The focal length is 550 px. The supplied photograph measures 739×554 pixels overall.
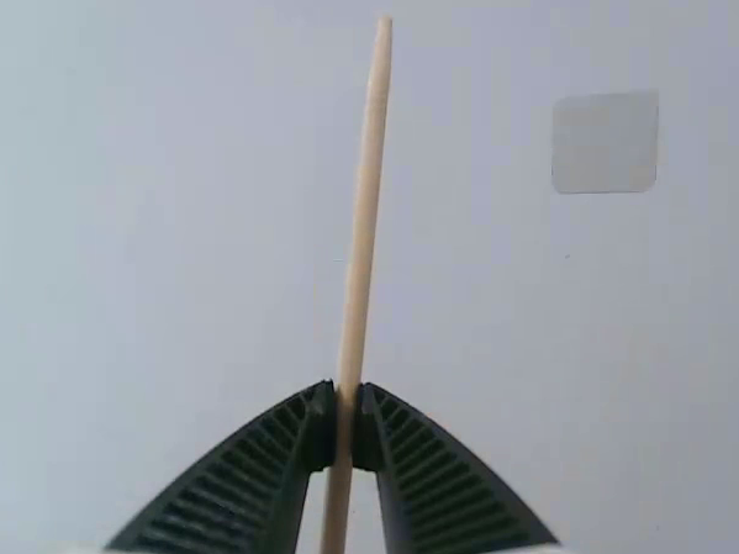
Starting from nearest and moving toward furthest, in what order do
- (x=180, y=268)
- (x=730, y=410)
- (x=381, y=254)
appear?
(x=730, y=410) < (x=381, y=254) < (x=180, y=268)

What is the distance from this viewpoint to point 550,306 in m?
0.346

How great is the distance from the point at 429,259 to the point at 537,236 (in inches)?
2.78

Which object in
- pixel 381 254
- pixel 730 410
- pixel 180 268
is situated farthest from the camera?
pixel 180 268

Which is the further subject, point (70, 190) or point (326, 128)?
point (70, 190)

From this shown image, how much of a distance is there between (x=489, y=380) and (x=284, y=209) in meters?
0.189

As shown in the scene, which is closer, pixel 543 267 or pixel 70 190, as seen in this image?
pixel 543 267

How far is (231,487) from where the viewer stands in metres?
0.090

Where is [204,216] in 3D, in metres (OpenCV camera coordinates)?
(-0.126, -0.046, 0.429)

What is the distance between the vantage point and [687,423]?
31.9 cm

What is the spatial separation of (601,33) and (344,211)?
195 millimetres

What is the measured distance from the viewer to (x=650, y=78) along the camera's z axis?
0.325 metres

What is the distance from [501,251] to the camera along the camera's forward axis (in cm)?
35.6

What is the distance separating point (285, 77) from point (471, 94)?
0.440ft

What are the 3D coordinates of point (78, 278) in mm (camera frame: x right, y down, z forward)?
(-243, 1, 474)

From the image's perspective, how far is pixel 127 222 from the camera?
0.455 m

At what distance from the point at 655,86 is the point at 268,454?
1.067 ft

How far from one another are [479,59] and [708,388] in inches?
9.55

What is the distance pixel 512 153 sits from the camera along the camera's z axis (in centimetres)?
35.3

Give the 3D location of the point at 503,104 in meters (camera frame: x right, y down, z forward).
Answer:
(0.086, -0.110, 0.355)

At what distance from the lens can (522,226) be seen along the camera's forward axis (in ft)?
1.153

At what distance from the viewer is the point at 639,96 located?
32.8 cm

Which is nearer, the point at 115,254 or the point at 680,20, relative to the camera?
the point at 680,20
